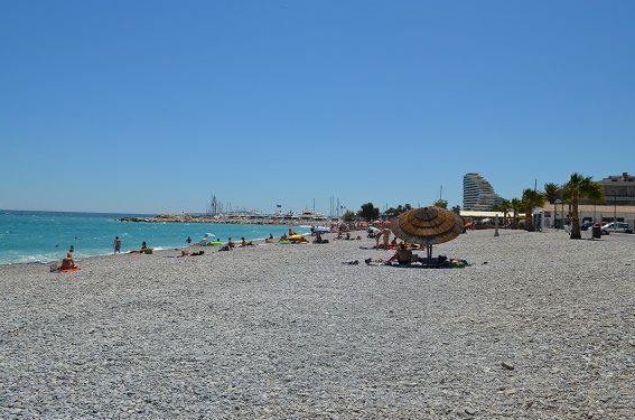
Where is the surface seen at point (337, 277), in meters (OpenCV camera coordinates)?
(0.57, 1.91, 16.51)

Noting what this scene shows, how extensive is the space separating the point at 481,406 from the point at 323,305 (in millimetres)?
6048

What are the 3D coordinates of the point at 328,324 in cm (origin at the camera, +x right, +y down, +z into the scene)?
(19, 191, 973)

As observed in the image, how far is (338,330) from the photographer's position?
921cm

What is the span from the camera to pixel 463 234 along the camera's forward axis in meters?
49.3

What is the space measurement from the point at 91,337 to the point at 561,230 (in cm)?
4954

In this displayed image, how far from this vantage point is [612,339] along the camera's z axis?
7.62m

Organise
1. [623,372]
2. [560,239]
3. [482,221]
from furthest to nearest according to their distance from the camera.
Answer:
[482,221] → [560,239] → [623,372]

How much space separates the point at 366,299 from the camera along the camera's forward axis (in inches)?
484

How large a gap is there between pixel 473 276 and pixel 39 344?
1155 centimetres

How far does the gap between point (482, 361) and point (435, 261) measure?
13346 millimetres

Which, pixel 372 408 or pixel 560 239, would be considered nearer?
pixel 372 408

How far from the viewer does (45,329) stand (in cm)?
961

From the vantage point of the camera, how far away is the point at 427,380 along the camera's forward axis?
660 cm

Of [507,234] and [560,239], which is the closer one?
[560,239]

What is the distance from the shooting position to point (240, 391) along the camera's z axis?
20.8 ft

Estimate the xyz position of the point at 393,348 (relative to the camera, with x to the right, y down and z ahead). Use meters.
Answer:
(1.05, 1.91, 8.03)

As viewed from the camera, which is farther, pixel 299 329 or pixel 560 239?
pixel 560 239

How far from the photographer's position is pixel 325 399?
6064 millimetres

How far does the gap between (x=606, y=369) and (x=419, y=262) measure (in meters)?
14.2

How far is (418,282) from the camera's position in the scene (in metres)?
15.2

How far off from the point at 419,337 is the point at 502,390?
2.52 metres

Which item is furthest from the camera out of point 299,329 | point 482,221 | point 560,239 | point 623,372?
point 482,221
